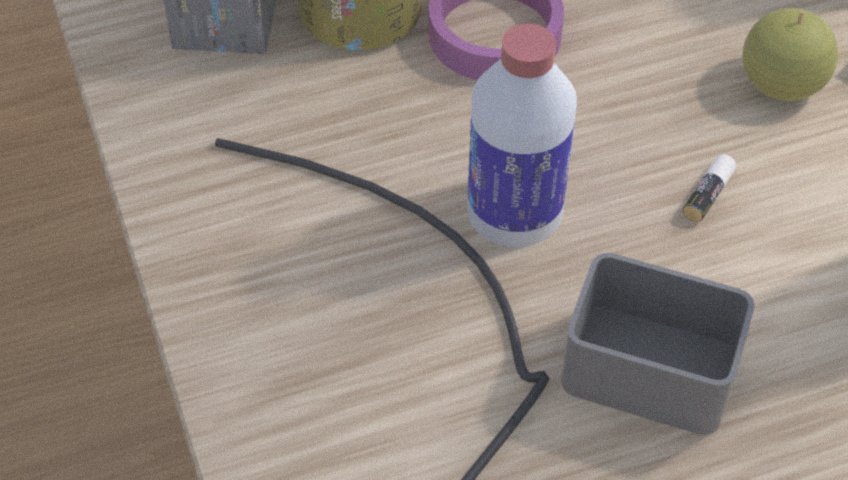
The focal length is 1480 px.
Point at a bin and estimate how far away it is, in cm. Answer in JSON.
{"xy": [658, 333], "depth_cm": 87.7}
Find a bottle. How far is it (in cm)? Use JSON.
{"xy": [520, 141], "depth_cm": 84.3}
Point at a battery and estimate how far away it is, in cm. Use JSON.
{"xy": [709, 188], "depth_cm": 93.1}
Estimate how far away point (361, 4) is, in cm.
98.4
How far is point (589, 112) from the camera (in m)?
0.990
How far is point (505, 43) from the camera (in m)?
0.823
